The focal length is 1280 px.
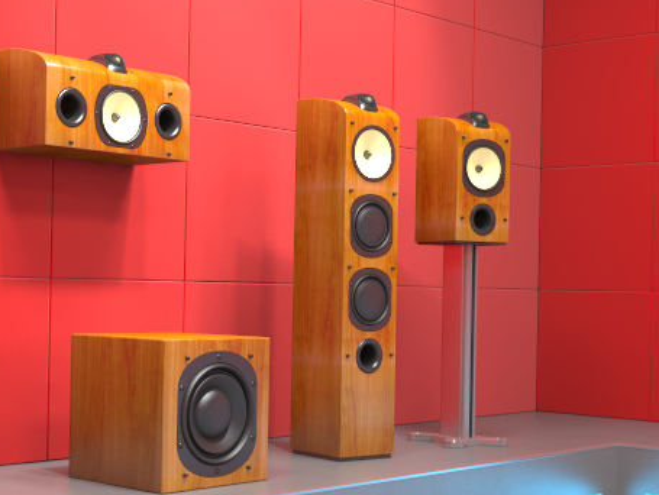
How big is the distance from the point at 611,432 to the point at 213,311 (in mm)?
1574

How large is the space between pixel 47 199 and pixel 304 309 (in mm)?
813

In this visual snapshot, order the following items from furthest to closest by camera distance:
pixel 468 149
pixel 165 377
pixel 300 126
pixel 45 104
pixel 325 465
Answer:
1. pixel 468 149
2. pixel 300 126
3. pixel 325 465
4. pixel 45 104
5. pixel 165 377

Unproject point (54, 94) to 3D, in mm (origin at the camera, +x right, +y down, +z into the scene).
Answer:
(-690, -383, 3191)

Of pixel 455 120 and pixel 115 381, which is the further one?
pixel 455 120

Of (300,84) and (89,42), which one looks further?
(300,84)

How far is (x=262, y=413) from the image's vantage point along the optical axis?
10.5ft

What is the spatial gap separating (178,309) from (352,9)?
1298 millimetres

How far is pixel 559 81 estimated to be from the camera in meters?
5.34

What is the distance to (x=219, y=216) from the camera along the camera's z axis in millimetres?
3955

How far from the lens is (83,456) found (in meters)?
3.13

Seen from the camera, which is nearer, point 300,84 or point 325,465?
point 325,465

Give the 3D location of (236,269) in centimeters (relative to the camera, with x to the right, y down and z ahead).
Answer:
(-29, 7, 401)

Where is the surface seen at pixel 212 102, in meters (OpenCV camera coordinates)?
(-0.36, -0.45, 3.94)

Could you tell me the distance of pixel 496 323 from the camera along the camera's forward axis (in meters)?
5.12

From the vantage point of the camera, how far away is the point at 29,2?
11.2 ft

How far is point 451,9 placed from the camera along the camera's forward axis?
16.1 ft

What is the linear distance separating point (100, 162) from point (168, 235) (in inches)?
12.9

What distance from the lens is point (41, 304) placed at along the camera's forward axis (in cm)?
343

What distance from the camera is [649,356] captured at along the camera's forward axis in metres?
5.03

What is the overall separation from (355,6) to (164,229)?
46.6 inches

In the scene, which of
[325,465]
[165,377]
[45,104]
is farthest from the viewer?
[325,465]

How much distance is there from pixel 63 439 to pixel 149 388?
623 millimetres
